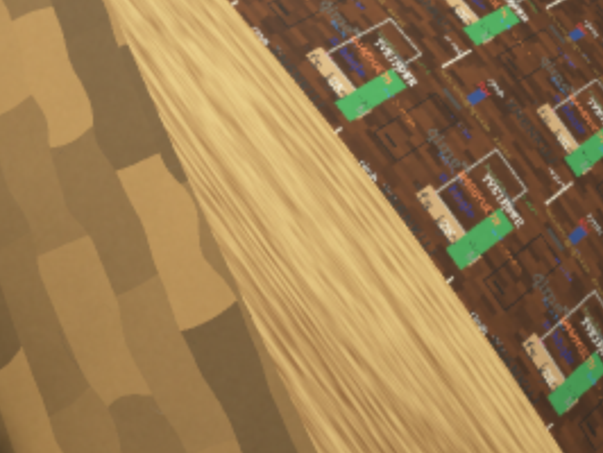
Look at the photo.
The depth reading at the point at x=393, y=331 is 20.8 cm.
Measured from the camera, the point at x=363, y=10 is 95.7 cm away.
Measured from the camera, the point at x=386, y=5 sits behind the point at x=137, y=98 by 74.6 cm.
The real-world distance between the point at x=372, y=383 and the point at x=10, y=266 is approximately 13.9 cm.
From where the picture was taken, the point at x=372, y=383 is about 20.3 cm away.
